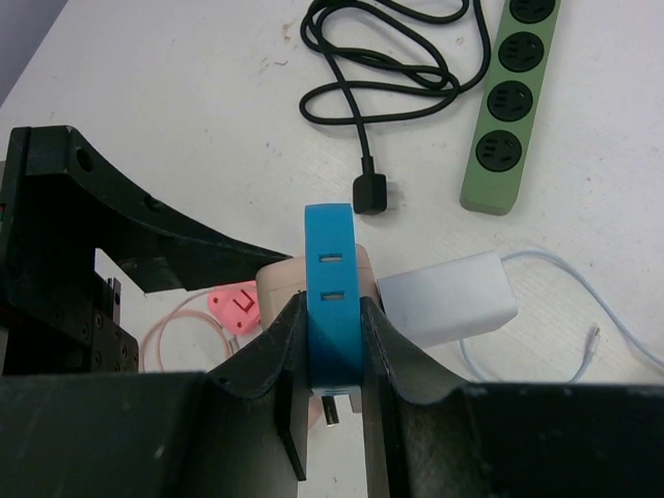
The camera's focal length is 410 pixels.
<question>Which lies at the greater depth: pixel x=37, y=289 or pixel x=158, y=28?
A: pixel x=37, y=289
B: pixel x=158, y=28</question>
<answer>B: pixel x=158, y=28</answer>
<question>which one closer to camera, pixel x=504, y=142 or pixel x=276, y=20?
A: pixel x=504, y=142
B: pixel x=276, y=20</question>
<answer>A: pixel x=504, y=142</answer>
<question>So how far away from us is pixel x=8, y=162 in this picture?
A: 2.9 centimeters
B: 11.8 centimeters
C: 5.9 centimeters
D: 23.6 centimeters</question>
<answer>B: 11.8 centimeters</answer>
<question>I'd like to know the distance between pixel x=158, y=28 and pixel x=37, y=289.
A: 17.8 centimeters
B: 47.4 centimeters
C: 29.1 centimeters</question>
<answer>B: 47.4 centimeters</answer>
